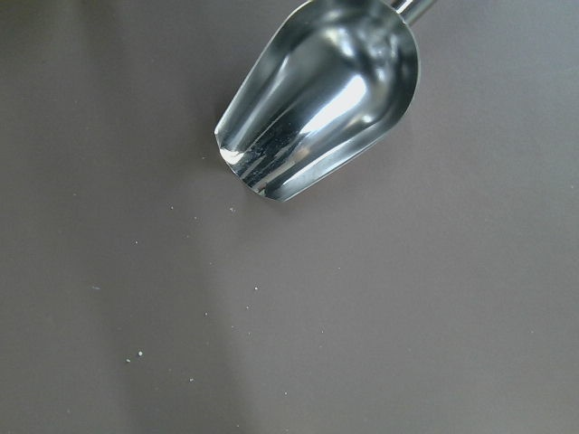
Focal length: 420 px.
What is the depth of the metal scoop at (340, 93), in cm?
26.9
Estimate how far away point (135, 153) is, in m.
0.304
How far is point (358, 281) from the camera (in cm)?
31.7
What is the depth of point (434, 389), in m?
0.328
